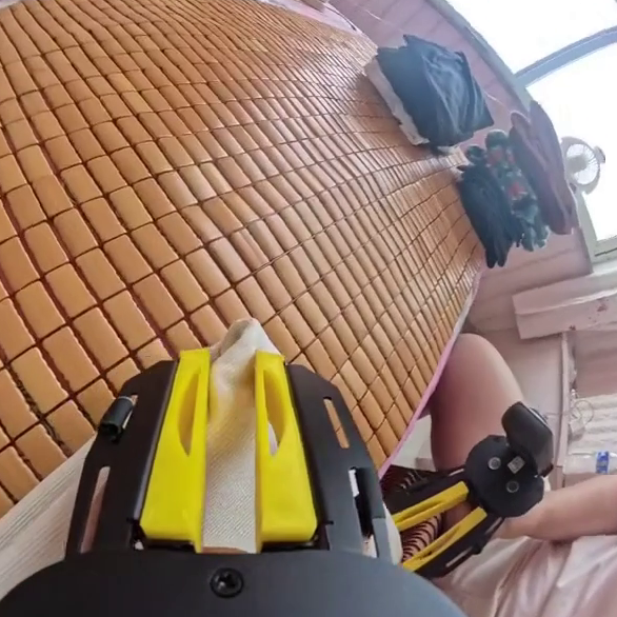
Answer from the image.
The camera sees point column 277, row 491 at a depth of 6 cm.
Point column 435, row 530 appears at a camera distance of 35 cm.
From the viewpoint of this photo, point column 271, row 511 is 6 cm away.
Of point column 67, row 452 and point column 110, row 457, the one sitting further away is point column 67, row 452.
